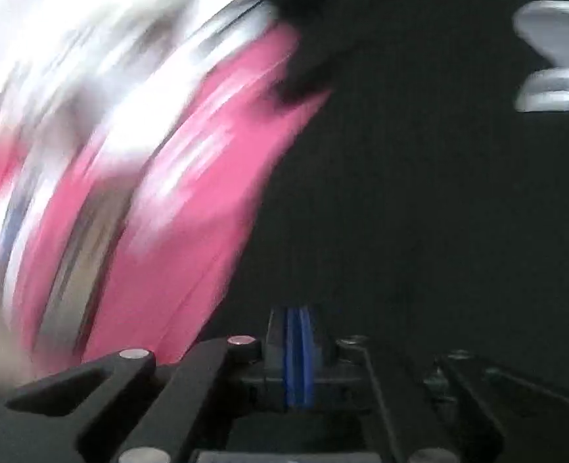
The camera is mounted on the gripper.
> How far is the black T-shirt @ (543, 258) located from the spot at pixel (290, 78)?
about 23 centimetres
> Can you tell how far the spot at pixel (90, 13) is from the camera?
about 45 centimetres
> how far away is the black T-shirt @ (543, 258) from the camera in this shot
about 19 centimetres
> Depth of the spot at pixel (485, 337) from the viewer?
about 19 centimetres
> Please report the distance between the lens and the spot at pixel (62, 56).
about 45 centimetres
